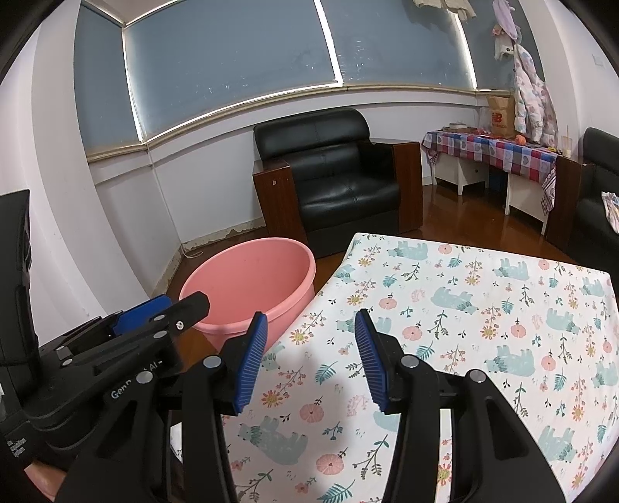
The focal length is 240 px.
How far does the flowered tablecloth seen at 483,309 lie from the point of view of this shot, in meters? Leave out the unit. 0.24
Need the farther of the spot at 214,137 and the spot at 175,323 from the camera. spot at 214,137
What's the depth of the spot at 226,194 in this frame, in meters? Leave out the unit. 1.77
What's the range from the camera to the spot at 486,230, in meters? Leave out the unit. 1.23
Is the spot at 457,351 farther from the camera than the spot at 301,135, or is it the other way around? spot at 301,135
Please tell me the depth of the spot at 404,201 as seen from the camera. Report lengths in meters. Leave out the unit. 1.24
